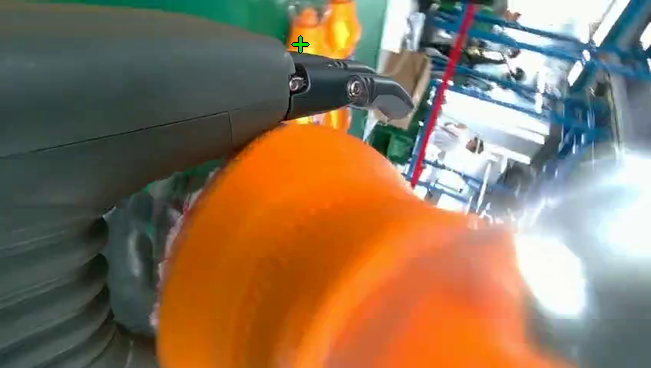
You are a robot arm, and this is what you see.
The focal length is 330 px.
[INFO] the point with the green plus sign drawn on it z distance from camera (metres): 0.469
